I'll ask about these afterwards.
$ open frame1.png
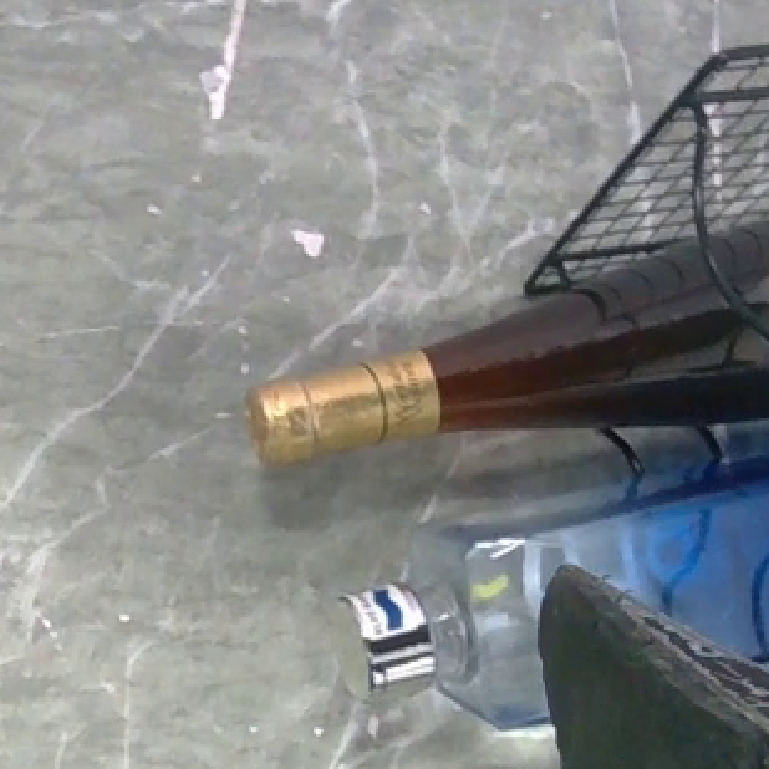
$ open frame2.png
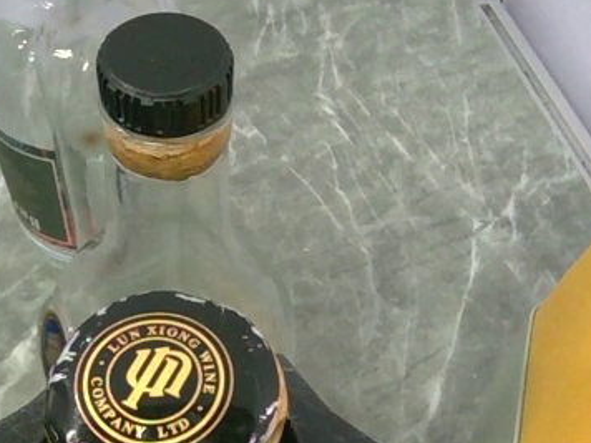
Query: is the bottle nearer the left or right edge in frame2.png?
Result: left
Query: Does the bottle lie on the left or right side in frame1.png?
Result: right
